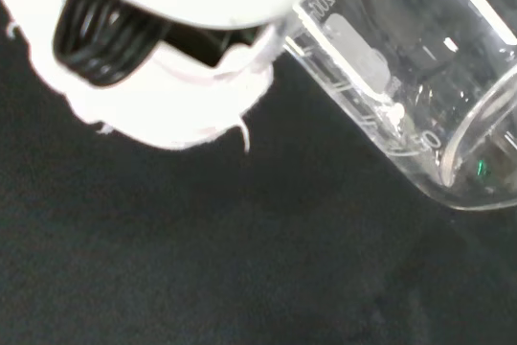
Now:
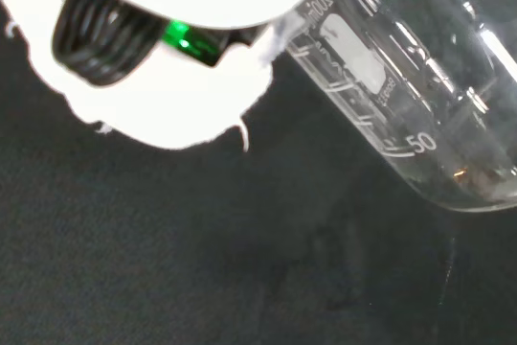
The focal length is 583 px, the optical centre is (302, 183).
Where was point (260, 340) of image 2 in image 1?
out of view
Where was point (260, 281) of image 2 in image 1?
out of view
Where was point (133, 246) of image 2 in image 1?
[170, 319]
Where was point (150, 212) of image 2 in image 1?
[189, 280]
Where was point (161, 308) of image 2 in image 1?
out of view
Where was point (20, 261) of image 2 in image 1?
[50, 336]
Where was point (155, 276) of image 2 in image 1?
out of view
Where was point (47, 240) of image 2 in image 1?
[79, 312]
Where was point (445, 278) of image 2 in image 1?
out of view
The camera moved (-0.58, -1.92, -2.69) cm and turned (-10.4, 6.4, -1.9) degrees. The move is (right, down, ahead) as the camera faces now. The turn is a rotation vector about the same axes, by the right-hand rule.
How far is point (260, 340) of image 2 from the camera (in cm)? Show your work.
Same point in image 1: out of view, so can't triangulate
Estimated depth ≈ 29.8 cm
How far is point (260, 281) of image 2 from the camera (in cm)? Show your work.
Same point in image 1: out of view, so can't triangulate
Estimated depth ≈ 29.1 cm
